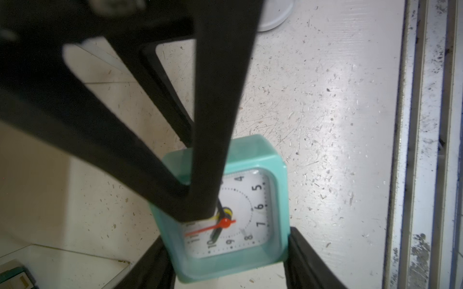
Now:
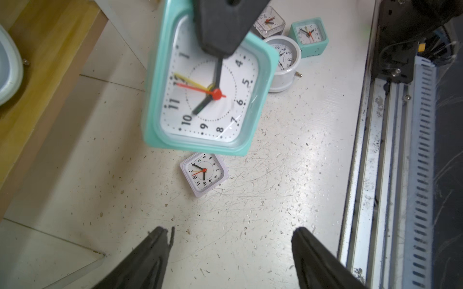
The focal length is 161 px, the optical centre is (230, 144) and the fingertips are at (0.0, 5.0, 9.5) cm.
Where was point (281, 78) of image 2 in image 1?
[274, 3]
